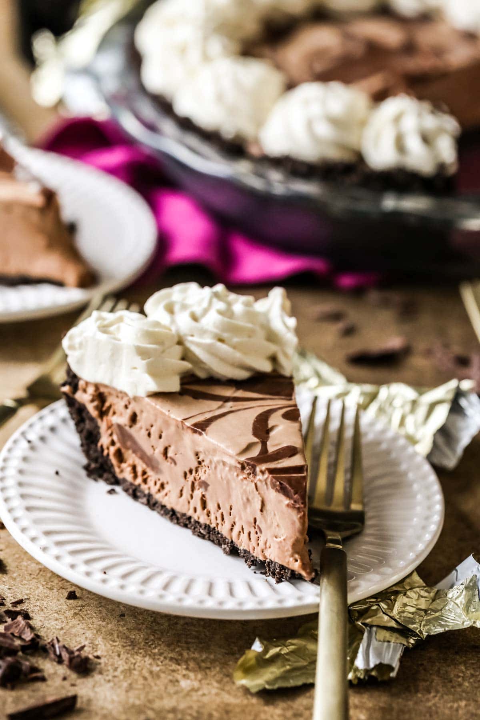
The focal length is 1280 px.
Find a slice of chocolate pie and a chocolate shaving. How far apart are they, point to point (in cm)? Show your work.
Slice of chocolate pie: at (194, 432), depth ≈ 46.4 cm
Chocolate shaving: at (381, 352), depth ≈ 60.8 cm
Difference in the image plane ≈ 8.9 cm
Depth difference = 60.8 − 46.4 = 14.4 cm
Total distance = √(difference in the image plane² + depth difference²) = √(8.9² + 14.4²) = 16.9 cm
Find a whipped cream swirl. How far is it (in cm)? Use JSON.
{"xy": [228, 330], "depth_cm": 49.5}
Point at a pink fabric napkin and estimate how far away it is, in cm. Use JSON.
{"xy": [189, 216], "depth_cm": 71.1}
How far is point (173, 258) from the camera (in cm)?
66.4
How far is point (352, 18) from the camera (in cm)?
78.5
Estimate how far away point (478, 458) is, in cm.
54.5
